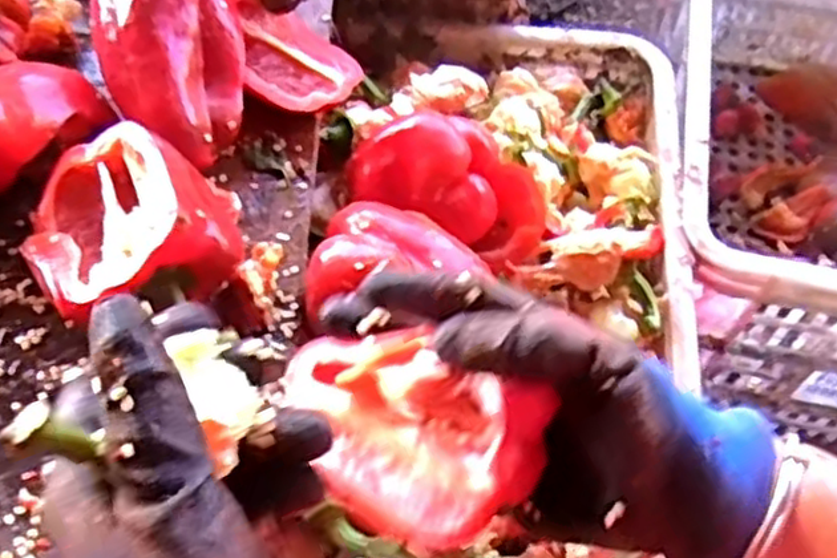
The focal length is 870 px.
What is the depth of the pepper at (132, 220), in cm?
45.1
